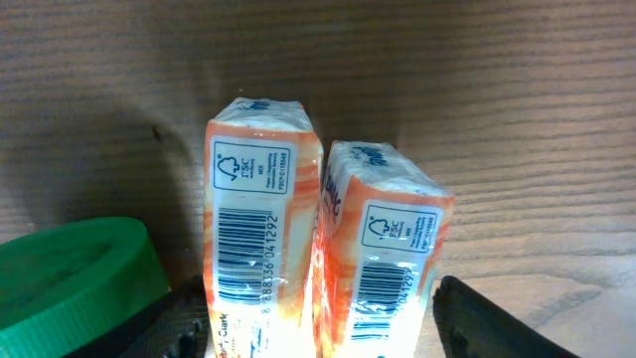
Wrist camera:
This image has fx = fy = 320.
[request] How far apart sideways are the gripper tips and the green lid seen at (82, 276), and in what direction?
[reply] left 6.6 centimetres
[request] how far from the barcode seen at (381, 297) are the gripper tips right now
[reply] ~2.3 centimetres
